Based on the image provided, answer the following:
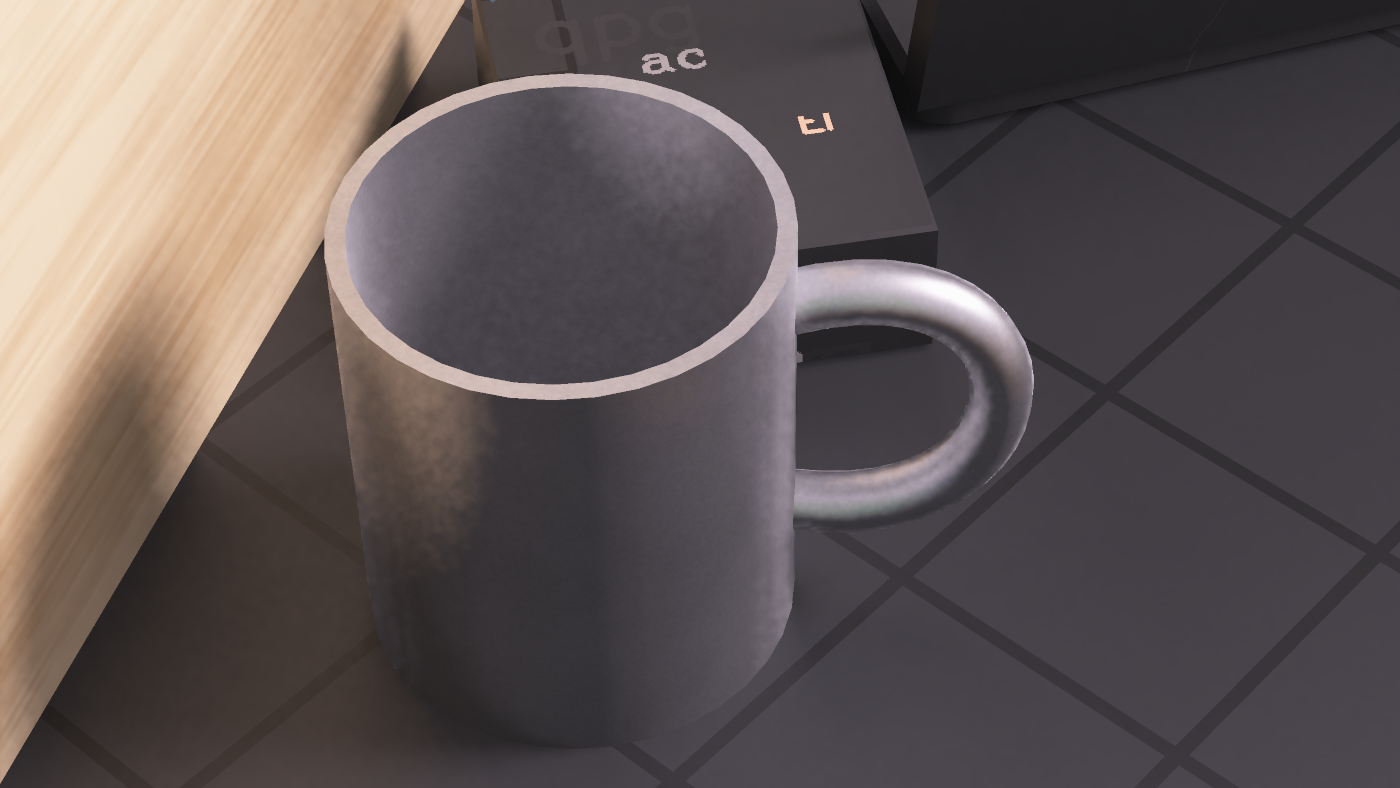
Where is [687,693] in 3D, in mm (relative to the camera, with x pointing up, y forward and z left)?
(-47, 515, 2)

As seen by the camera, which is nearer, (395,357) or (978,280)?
(395,357)

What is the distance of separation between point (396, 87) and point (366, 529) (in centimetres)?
13.2

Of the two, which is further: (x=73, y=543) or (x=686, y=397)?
(x=73, y=543)

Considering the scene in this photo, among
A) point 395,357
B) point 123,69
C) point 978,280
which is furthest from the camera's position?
point 978,280

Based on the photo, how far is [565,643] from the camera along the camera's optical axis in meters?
0.50

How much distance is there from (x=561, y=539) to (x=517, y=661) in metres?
0.03

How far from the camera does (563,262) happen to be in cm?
53.4

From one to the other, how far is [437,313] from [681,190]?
0.150 feet

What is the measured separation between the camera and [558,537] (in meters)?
0.48

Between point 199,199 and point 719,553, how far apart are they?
110 millimetres

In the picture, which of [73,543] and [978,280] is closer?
[73,543]

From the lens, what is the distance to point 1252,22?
2.029ft

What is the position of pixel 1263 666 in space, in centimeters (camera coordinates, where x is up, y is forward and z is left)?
(-4.4, 52.8, -9.0)

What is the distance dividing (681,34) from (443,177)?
0.10 m

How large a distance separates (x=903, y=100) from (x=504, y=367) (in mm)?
112

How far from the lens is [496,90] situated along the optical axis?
0.51 meters

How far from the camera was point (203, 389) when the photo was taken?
56.0 cm

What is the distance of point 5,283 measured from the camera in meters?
0.48

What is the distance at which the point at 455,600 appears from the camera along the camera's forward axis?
0.50 meters

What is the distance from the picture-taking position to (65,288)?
19.58 inches

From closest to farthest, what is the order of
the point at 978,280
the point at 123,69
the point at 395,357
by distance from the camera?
1. the point at 395,357
2. the point at 123,69
3. the point at 978,280

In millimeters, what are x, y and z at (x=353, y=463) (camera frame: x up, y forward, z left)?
(-11, 509, 54)
